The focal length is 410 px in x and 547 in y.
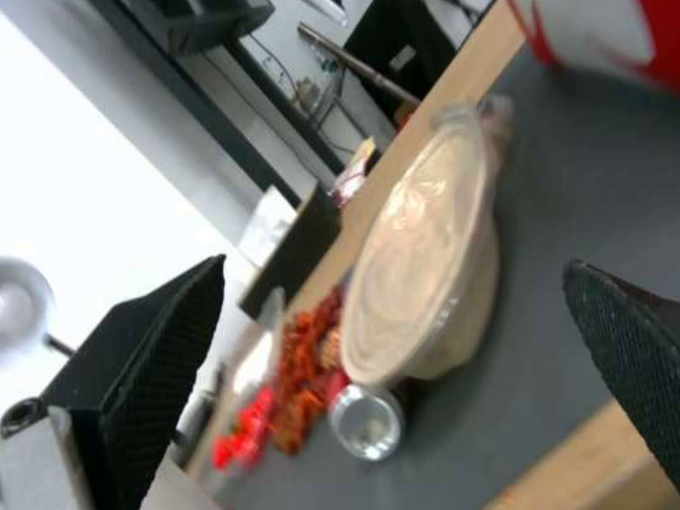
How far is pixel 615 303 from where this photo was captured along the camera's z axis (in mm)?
93

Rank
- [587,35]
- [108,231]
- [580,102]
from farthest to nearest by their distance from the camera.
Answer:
[108,231] → [580,102] → [587,35]

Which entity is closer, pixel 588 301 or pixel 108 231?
pixel 588 301

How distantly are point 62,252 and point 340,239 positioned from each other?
0.614 m

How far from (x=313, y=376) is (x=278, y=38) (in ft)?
8.145

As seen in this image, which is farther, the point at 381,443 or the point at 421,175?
the point at 421,175

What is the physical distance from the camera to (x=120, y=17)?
2.809ft

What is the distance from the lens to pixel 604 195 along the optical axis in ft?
0.870

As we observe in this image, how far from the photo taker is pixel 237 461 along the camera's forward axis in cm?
52.7

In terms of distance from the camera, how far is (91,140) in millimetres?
821

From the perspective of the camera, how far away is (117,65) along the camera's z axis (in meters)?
0.932

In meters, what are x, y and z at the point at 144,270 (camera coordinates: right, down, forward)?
(-0.431, 0.026, 0.909)

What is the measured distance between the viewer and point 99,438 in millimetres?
69

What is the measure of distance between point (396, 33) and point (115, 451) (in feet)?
8.780

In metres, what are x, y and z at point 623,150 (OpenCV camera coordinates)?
(0.196, -0.054, 0.271)

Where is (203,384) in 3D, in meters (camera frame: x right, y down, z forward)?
(-0.323, 0.231, 0.977)

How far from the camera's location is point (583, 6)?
0.836 ft

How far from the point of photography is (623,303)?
9.0 centimetres

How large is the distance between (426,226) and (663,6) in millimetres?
204

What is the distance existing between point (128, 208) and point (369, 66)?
79.98 inches

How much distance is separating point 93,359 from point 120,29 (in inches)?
37.97

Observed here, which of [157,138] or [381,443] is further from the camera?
[157,138]

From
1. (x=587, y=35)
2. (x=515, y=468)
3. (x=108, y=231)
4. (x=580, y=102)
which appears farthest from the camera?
(x=108, y=231)
